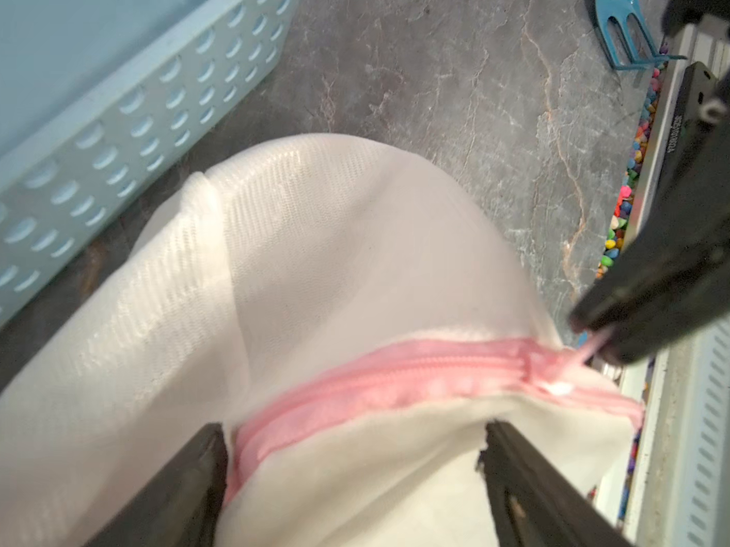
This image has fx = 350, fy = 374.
Suppose a hand presses on the camera-view left side of the blue hand fork near (x=619, y=30) and shoves it sideways; will the blue hand fork near (x=619, y=30) go away from the gripper or toward the gripper?
Options: away from the gripper | toward the gripper
away from the gripper

Right or left: which direction should I push the blue hand fork near (x=619, y=30) to close its gap with the photo's centre line?
Options: right | left
left

With col = 1 - int(2 * x / width), which index would the light blue perforated basket near (x=12, y=99) get, column 1 or column 0?
Options: column 0 | column 1
column 1

